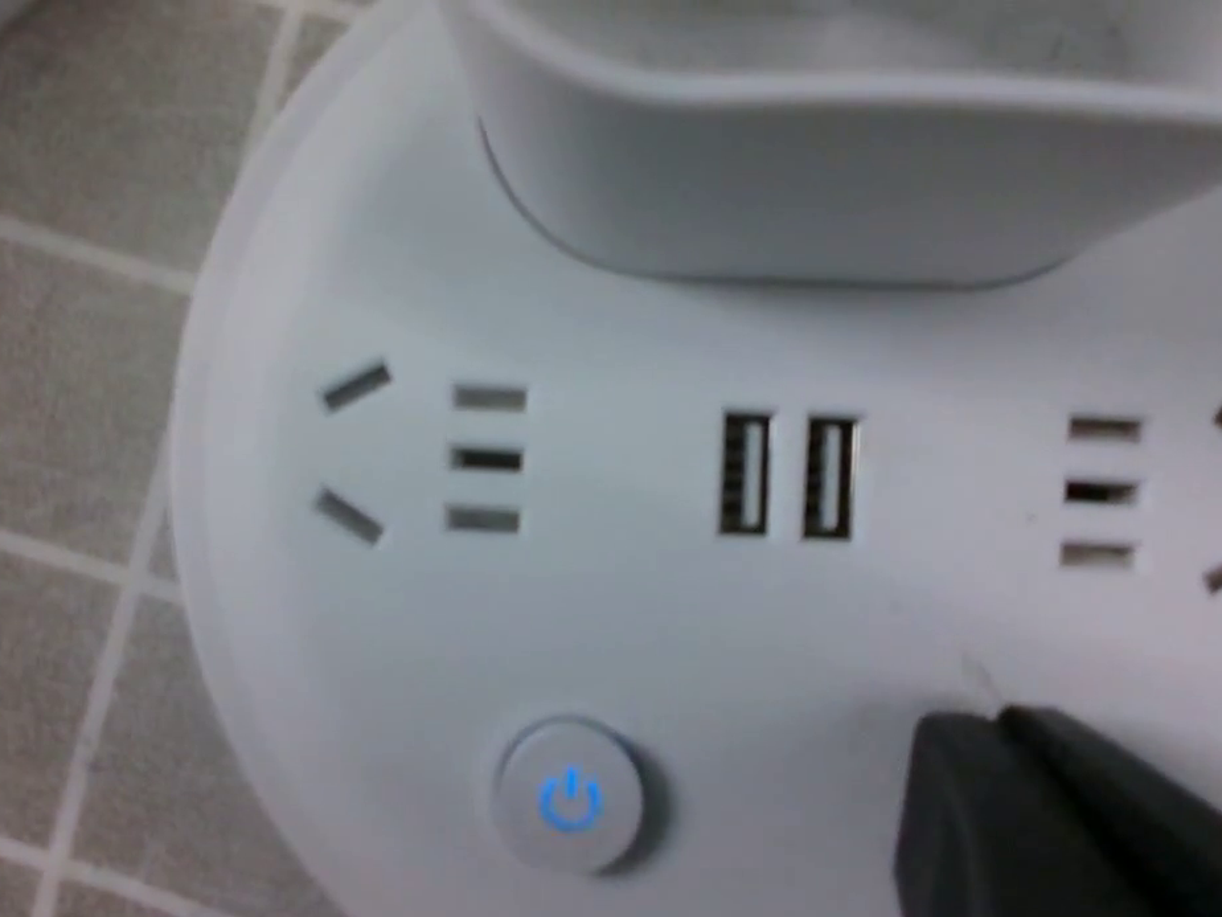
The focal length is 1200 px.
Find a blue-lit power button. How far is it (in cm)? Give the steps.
Pixel: (568, 789)
Opposite edges: (555, 869), (585, 721)
Size in the image = √((585 - 555)² + (869 - 721)²) = 151 px
Real size ≈ 1.5 cm
Depth = focal length · real size / size in the image = 1200 · 1.5 / 151 = 11.9 cm
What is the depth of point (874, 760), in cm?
12.3
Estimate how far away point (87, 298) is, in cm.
15.5
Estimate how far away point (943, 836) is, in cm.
9.5
